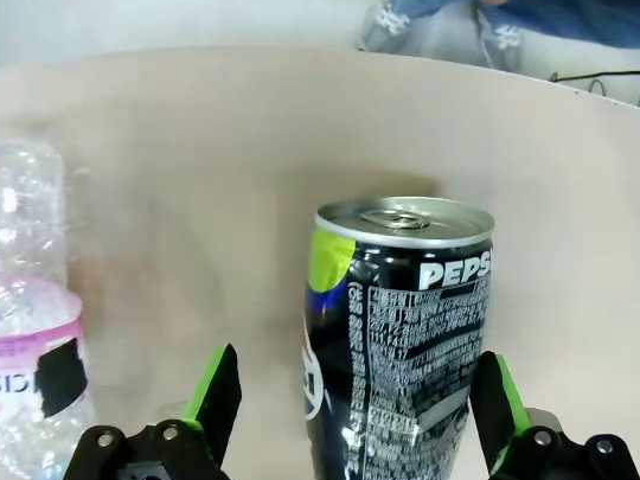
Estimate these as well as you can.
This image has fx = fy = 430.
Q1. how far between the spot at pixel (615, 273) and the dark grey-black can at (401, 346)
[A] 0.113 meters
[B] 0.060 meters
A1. A

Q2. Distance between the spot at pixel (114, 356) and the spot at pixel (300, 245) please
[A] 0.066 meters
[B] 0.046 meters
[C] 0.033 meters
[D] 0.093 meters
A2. D

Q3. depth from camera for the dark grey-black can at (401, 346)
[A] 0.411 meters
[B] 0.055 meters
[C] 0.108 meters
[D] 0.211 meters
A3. C

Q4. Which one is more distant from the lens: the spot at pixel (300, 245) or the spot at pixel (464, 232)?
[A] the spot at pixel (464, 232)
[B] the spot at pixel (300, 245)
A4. B

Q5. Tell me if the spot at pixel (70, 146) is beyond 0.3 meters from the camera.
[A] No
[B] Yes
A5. A

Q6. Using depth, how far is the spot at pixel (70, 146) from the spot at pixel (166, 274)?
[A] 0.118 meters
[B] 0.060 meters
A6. B

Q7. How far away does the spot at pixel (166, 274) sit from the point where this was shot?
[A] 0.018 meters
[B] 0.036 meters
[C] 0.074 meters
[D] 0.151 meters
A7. D

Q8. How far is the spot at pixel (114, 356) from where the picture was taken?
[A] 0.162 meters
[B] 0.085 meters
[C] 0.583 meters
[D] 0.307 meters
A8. A

